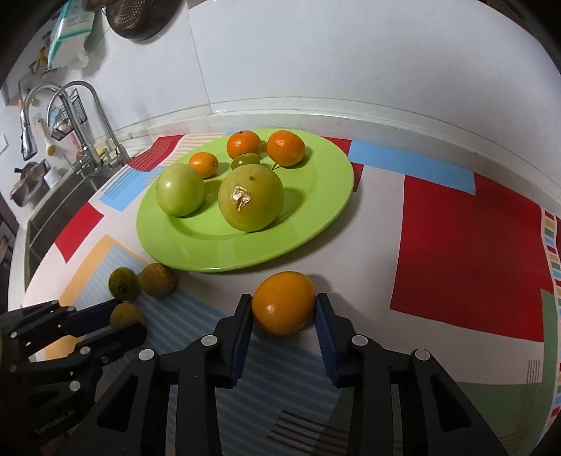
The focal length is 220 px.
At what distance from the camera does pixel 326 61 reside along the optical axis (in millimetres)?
185

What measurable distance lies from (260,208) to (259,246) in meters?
0.025

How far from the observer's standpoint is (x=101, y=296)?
0.148 metres

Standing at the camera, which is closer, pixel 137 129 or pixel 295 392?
pixel 295 392

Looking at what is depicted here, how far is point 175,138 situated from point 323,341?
0.412 metres

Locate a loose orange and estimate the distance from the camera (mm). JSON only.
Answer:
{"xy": [283, 302], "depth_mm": 104}

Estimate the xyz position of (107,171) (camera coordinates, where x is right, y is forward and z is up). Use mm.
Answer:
(-478, 418, 189)

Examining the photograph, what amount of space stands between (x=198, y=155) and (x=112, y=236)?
0.475 feet

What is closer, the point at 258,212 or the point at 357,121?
the point at 258,212

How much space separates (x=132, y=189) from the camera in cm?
26.8

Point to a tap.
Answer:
[101, 110]

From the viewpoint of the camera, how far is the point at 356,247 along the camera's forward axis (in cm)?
15.4

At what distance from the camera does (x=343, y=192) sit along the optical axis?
0.537ft

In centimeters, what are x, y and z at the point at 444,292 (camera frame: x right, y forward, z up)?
(11.3, 11.8, -3.6)

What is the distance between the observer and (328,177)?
185 mm

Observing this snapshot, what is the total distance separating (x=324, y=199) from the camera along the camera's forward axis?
0.165 m

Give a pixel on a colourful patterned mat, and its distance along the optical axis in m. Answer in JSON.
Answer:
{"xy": [466, 253], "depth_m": 0.132}

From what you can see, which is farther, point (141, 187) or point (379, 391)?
point (141, 187)

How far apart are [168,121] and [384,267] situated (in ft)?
1.493

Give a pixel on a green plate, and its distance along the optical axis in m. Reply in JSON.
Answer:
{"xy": [316, 218], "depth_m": 0.152}

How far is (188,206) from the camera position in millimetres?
178
